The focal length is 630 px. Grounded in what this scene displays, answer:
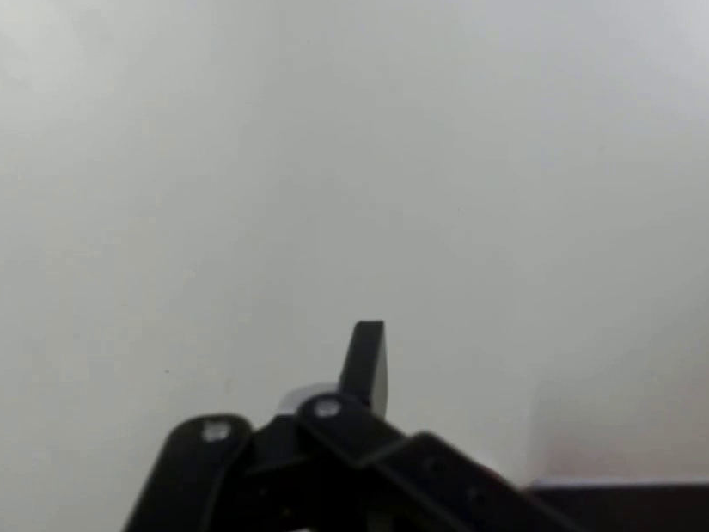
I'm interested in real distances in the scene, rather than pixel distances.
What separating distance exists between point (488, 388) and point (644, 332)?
0.067 metres

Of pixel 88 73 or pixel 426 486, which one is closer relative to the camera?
pixel 426 486

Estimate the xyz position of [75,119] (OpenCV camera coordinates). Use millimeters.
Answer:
(-103, -54, 250)

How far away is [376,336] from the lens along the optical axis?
15.2 centimetres

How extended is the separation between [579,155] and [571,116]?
1.6 cm

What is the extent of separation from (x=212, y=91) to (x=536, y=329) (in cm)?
15.5

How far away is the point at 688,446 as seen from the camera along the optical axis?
0.242 meters

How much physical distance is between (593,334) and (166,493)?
192 millimetres

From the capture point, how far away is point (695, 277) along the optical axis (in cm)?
23.9

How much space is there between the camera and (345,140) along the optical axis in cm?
24.5

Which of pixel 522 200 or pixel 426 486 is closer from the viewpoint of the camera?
pixel 426 486

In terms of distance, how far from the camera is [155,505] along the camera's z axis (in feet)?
0.304

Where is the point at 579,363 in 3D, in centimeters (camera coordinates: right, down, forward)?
(9.1, 4.0, 24.3)

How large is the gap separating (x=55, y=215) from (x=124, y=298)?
0.130ft

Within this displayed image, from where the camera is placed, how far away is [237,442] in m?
0.107

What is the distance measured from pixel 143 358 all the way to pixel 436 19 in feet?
0.565

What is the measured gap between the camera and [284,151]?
24.6 cm

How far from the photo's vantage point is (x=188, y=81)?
24.7cm

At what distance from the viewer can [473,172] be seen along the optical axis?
243 mm

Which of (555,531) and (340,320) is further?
(340,320)

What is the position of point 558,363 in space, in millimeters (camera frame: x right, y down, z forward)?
(82, 39, 244)
